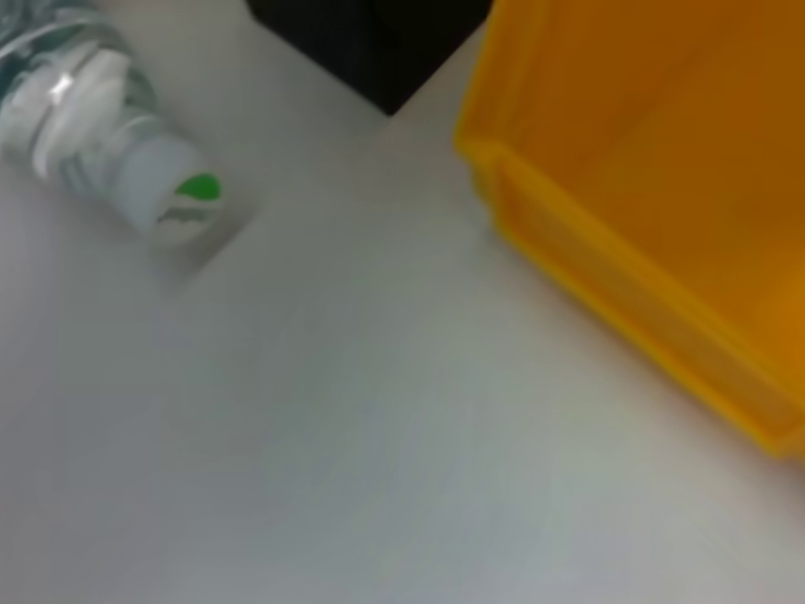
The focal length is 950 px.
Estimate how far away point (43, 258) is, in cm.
33.0
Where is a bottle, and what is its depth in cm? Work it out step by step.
Location: (58, 98)
Edge pixels: (18, 165), (137, 66)
Apparent span = √((137 - 18)² + (165 - 66)²) = 155 px
True span ≈ 5.0 cm
Distance = focal length × true span / apparent span = 950 × 5.0 / 155 = 30.6 cm
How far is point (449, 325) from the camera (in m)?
0.310
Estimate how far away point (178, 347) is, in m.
0.315
